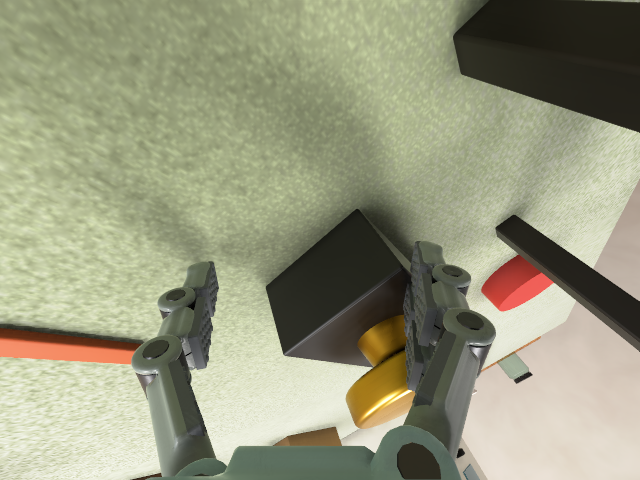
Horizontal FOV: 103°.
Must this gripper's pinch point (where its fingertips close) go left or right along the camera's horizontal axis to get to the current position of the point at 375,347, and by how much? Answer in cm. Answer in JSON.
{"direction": "right", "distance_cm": 4.1}

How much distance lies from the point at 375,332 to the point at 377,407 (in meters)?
0.05

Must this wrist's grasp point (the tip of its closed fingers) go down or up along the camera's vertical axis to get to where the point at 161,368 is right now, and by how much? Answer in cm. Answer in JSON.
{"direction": "down", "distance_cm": 2.0}

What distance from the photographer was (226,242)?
153mm

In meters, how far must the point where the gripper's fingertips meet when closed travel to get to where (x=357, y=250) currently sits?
0.03

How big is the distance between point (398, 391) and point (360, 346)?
53mm

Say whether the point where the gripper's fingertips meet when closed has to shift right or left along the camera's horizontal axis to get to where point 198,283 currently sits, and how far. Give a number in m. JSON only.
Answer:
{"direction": "left", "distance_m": 0.053}

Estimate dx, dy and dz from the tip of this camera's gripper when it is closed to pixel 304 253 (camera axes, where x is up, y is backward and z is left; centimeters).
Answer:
(1.1, -3.8, 0.7)

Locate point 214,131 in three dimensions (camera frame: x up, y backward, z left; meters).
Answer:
(0.046, -0.110, 0.045)

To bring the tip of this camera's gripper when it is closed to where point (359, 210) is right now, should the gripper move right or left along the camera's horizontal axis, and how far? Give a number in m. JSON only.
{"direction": "right", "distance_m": 0.030}

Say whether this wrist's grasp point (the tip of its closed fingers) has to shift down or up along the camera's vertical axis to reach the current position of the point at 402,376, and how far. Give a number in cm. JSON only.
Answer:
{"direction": "down", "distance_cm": 4.9}

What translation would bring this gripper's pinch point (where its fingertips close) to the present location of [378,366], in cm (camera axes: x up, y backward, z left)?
(-4.8, 0.3, -3.6)

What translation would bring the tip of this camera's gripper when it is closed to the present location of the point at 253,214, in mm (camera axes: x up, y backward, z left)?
(35, -2, 34)

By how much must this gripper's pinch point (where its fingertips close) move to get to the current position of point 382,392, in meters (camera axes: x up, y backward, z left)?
(-0.059, 0.010, -0.037)

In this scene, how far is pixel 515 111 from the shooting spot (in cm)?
16.4

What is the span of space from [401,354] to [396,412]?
56 mm

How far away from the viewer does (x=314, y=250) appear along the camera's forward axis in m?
0.18

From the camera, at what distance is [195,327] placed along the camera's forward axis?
0.10 metres

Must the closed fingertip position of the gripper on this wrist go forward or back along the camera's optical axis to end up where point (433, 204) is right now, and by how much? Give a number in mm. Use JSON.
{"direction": "forward", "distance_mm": 55}

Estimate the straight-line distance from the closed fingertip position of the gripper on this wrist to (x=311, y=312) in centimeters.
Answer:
2.7
